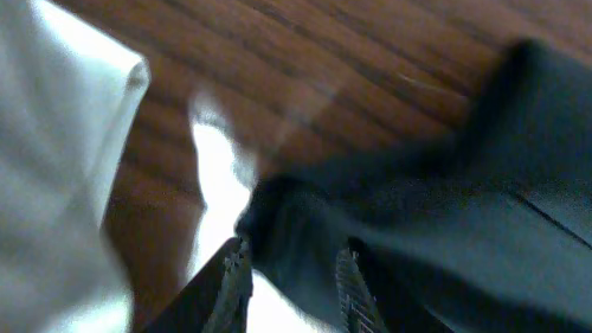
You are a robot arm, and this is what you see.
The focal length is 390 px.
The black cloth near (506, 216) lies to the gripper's right.
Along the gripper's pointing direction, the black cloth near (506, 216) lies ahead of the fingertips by 0.014 m.
